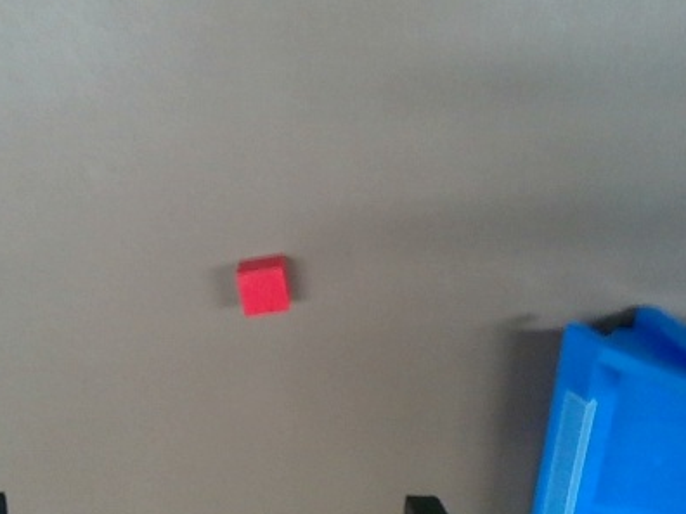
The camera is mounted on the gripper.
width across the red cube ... 3.7cm
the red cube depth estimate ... 51.2cm
